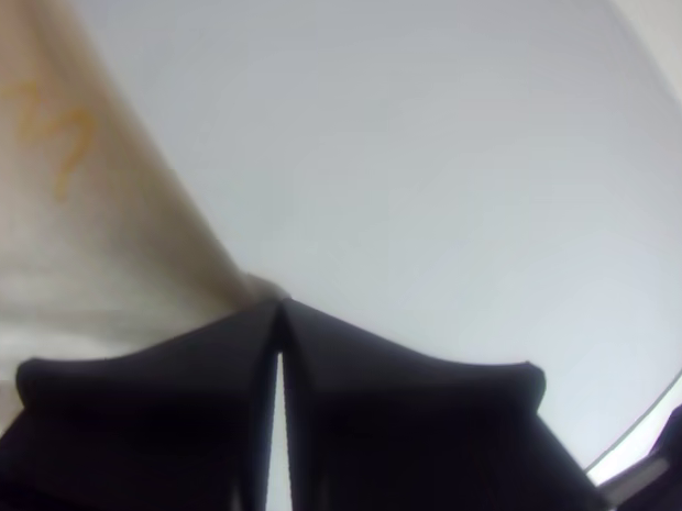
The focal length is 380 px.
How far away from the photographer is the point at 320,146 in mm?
577

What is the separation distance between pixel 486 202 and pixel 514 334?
0.797ft

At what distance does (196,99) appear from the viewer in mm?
565

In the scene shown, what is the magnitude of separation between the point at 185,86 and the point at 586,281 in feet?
2.667

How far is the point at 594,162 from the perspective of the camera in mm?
568

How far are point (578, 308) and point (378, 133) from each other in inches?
19.56

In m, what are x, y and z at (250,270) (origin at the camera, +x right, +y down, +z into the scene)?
(-0.149, 0.027, 0.615)

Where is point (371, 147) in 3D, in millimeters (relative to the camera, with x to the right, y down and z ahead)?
(50, -167, 576)

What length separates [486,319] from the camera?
62.0 cm

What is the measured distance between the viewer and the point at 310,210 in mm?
595

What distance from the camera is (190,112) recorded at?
569 mm

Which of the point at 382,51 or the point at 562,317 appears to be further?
the point at 562,317

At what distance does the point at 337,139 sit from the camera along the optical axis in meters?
0.574

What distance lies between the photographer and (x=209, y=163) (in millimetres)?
584

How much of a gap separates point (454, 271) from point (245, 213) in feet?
1.168

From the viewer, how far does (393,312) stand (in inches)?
24.44

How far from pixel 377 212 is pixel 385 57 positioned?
0.253 meters

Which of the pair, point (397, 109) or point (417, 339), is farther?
point (417, 339)

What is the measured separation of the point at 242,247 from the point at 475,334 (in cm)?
42.7

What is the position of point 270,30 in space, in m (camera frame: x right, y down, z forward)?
(-0.109, -0.375, 0.543)
